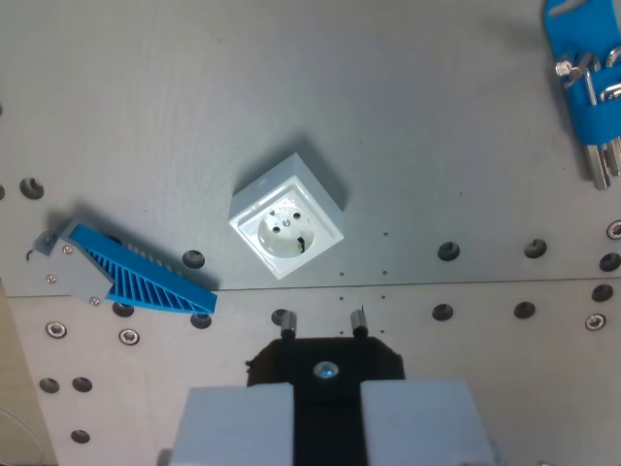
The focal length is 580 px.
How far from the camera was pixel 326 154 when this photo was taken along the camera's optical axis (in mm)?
441

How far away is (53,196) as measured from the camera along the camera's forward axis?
0.457 m

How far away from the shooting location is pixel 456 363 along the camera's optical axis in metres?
0.540

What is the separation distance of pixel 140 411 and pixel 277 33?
1.220ft

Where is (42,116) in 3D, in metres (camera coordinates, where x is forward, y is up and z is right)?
(0.427, 0.087, -0.196)

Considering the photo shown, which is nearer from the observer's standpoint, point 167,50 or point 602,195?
point 167,50

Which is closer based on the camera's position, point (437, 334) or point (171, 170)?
point (171, 170)

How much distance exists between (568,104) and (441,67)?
9.6 cm

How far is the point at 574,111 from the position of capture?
418 millimetres

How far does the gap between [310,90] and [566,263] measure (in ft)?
0.844

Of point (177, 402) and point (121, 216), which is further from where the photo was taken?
point (177, 402)

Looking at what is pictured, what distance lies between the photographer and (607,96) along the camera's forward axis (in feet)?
1.320

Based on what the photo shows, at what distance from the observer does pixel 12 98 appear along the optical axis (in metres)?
0.422

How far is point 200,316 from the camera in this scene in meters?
0.512

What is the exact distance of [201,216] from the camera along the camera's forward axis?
1.526ft

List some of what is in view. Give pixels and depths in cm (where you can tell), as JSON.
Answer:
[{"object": "white socket", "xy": [287, 216], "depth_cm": 42.8}, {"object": "grey bracket", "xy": [77, 273], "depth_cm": 44.3}, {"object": "black plug", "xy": [325, 359]}]

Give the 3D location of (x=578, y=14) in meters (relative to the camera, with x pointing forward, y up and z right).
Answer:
(0.390, 0.148, 0.175)

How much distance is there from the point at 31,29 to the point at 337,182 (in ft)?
0.775
